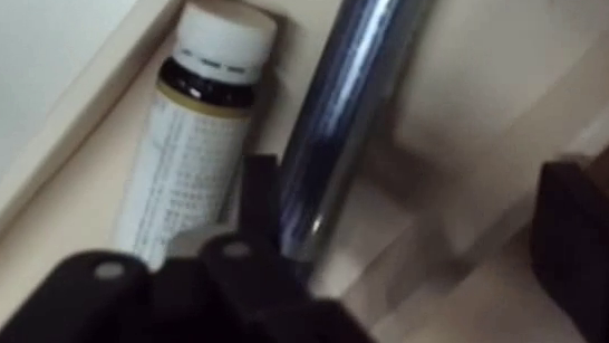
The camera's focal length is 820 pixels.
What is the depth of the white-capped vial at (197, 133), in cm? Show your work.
Physical size ~ 2.4 cm
Opposite edges: (146, 119), (244, 147)
Size in pixels = sqrt((244 - 146)**2 + (147 - 119)**2) = 102 px
Depth = focal length * physical size / size in pixels = 820 * 2.4 / 102 = 19.3 cm
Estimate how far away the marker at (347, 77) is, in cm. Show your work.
Physical size ~ 1.9 cm
Opposite edges: (317, 65), (393, 95)
Size in pixels = sqrt((393 - 317)**2 + (95 - 65)**2) = 82 px
Depth = focal length * physical size / size in pixels = 820 * 1.9 / 82 = 19.0 cm
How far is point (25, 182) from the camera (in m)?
0.191
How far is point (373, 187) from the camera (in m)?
0.207
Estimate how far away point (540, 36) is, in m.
0.190
